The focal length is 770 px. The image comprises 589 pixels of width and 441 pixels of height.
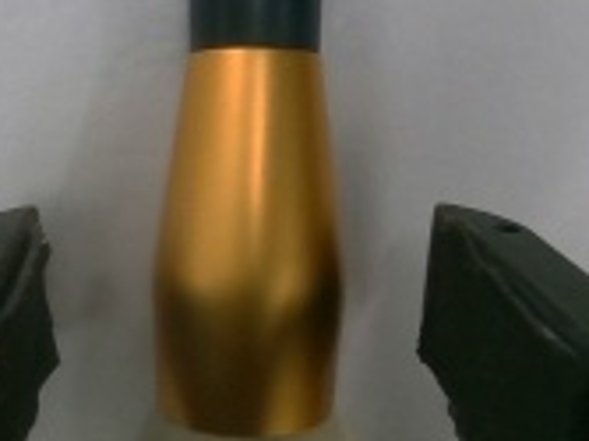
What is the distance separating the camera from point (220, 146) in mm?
83

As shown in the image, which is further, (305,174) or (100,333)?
(100,333)

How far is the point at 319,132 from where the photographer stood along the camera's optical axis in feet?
0.287

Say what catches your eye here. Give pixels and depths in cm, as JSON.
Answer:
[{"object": "ferrule", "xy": [248, 252], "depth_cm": 8.4}]

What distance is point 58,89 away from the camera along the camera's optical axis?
103 millimetres

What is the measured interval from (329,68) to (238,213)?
38 mm

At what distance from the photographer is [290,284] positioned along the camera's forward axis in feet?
0.279

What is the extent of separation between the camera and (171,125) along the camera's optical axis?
0.354ft

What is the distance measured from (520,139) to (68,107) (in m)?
0.068

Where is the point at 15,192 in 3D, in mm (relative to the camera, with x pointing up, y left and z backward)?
(4, 39, -103)

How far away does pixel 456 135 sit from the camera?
0.120 metres

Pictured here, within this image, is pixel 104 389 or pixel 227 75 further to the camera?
pixel 104 389

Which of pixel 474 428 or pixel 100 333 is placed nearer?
pixel 474 428

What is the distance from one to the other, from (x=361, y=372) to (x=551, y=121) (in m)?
0.048

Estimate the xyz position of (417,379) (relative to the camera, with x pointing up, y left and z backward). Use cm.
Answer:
(-2.5, -1.9, -12.5)

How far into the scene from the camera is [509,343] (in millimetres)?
81

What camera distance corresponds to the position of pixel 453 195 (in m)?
0.122
